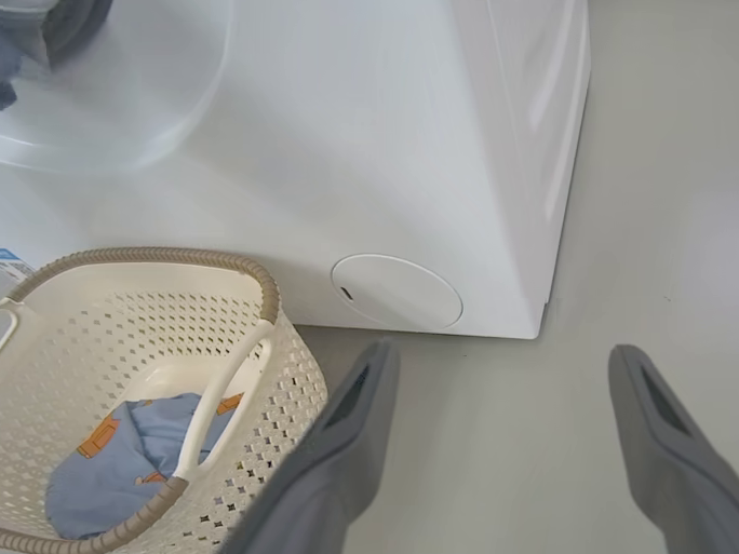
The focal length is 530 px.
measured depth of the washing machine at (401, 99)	27 cm
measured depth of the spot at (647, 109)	58 cm
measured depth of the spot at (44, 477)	52 cm
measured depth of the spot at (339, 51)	26 cm
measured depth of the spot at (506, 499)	38 cm
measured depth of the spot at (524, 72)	33 cm
